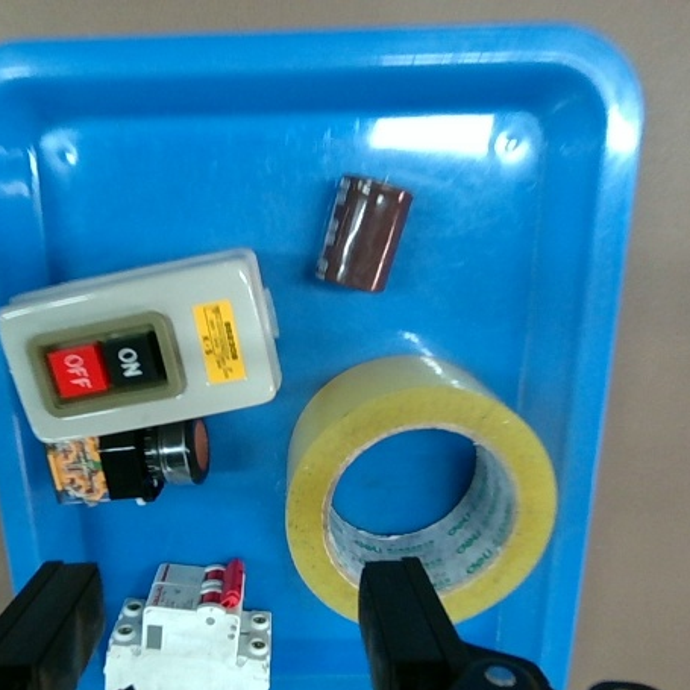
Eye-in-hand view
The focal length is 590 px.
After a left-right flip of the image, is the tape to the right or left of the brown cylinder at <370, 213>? left
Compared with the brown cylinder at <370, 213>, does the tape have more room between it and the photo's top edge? yes
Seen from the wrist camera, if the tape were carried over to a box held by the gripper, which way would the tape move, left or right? left
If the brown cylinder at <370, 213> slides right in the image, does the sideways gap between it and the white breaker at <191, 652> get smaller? no
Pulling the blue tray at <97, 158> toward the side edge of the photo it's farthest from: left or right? right
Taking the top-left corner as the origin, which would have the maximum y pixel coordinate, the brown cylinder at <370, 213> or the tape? the tape
